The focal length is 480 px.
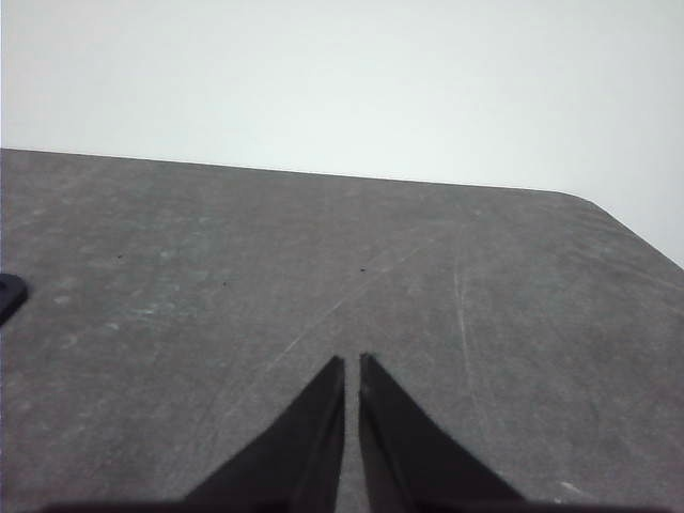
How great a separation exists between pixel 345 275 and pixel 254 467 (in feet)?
1.27

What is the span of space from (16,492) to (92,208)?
0.36 m

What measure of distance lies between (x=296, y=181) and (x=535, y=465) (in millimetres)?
498

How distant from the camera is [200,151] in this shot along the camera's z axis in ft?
2.29

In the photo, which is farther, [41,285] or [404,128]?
[404,128]

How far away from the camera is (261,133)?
690mm

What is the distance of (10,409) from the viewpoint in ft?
0.92

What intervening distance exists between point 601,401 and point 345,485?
0.647ft

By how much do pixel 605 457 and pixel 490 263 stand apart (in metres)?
0.25

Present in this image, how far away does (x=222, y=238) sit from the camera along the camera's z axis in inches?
19.76

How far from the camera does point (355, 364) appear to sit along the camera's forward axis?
0.35 meters

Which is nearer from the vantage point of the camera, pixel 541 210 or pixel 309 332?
pixel 309 332

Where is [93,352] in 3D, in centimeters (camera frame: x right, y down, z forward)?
(-17.5, 6.6, 33.0)

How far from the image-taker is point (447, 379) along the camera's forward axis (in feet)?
1.13

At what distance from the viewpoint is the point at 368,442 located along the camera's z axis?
10.2 cm

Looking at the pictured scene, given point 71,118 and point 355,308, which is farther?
point 71,118

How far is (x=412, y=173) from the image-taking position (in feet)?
2.39

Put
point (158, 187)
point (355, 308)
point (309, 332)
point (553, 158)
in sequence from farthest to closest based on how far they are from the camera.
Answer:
point (553, 158) > point (158, 187) > point (355, 308) > point (309, 332)

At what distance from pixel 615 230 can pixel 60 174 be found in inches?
28.39

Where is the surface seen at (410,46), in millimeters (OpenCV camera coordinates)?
(79, -278, 645)

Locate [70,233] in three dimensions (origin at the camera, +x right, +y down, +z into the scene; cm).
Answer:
(-27.5, -2.1, 47.5)

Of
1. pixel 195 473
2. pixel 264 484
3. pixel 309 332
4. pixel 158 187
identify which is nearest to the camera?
pixel 264 484

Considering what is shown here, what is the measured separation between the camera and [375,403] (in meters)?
0.10
